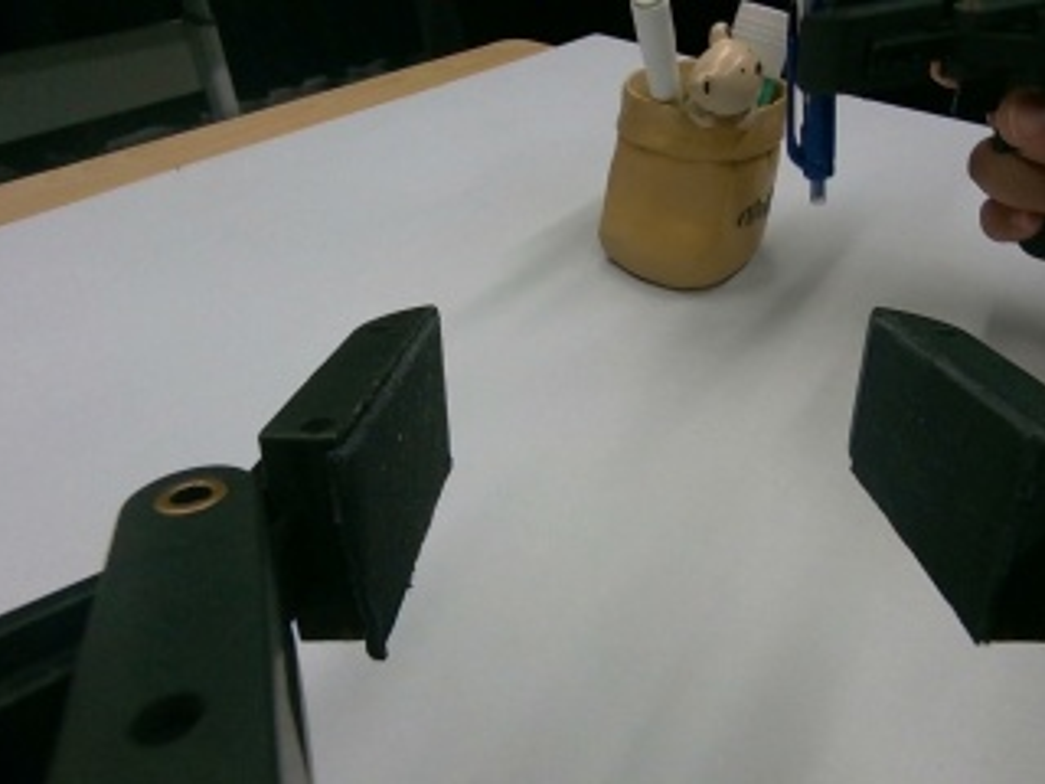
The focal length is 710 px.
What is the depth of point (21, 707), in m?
0.061
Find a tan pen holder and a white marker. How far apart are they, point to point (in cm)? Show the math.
Tan pen holder: pixel (690, 187), depth ~ 29.0 cm
White marker: pixel (654, 34), depth ~ 24.3 cm
Gap across the image ~ 4.3 cm
Depth gap = 29.0 - 24.3 = 4.7 cm
Distance = sqrt(gap across the image**2 + depth gap**2) = sqrt(4.3**2 + 4.7**2) = 6.4 cm
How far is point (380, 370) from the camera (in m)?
0.087
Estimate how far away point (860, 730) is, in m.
0.172
